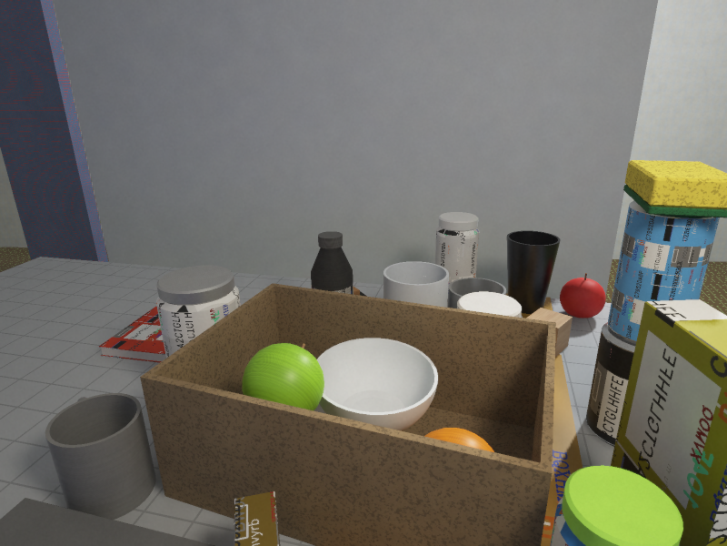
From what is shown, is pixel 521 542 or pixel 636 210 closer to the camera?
pixel 521 542

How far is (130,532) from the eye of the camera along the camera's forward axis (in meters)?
0.367

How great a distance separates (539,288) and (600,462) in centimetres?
31.2

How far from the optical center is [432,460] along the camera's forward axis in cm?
31.0

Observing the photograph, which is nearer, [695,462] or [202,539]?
[695,462]

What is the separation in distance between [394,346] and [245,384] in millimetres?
165

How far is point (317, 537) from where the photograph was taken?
37.4 cm

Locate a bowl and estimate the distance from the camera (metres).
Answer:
[377, 382], 0.493 metres

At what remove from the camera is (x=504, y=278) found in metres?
1.006

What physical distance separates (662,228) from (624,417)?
0.508 feet

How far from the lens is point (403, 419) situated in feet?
1.319

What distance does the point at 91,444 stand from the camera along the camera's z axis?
37.7 centimetres

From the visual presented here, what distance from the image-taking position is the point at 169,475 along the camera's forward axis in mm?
413

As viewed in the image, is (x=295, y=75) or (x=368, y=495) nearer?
(x=368, y=495)

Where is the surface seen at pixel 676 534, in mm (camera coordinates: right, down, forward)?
(151, 126, 238)

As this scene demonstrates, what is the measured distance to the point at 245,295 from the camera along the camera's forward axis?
2.717 feet

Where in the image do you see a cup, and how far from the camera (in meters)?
[530,267], 0.711 meters

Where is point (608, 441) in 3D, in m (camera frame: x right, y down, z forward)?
(0.235, 0.162, 0.474)

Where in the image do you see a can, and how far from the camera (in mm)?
(658, 264), 405 mm

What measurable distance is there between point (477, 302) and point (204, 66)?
2.574 ft

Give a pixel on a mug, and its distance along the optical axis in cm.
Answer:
[104, 463], 38.6 cm
